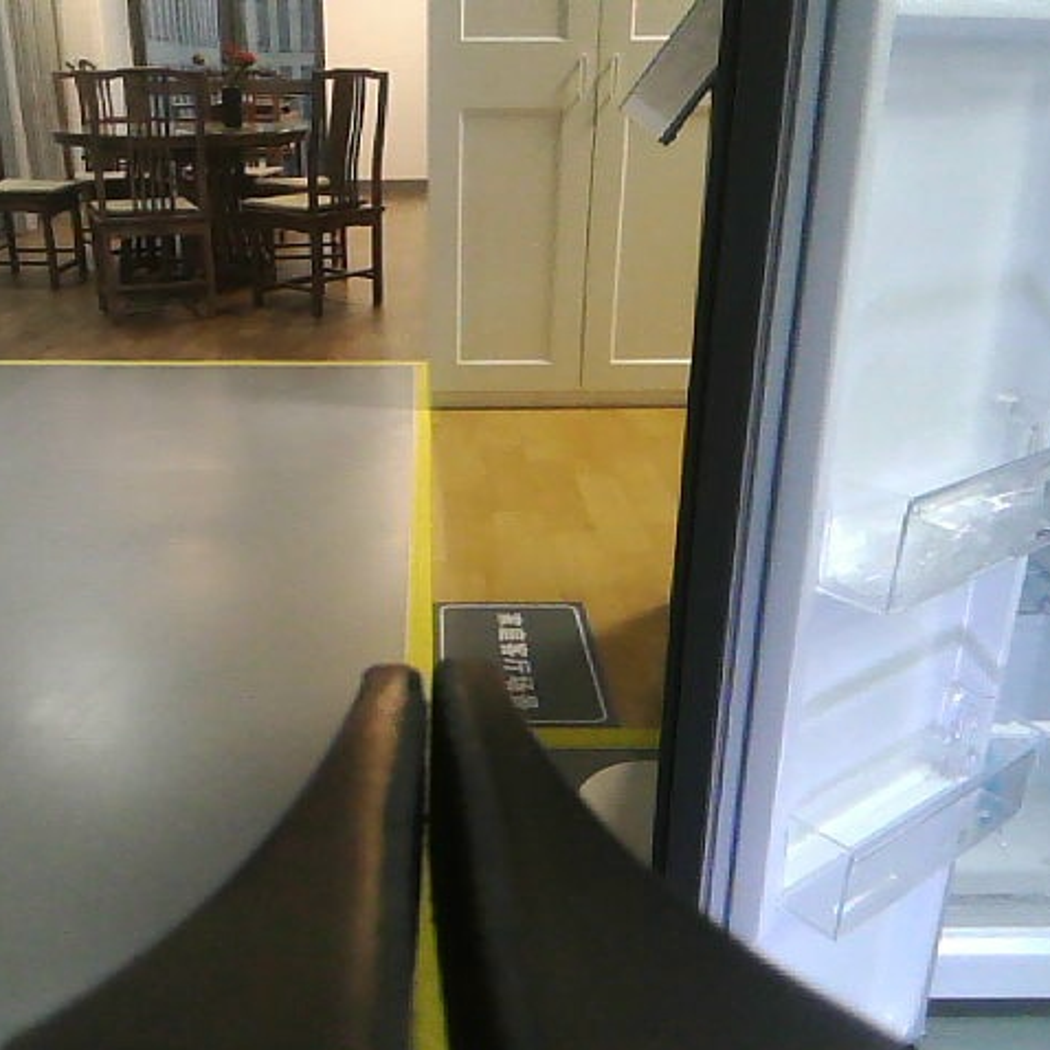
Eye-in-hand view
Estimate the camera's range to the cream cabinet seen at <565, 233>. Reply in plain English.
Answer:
It's roughly 3543 mm from the lens.
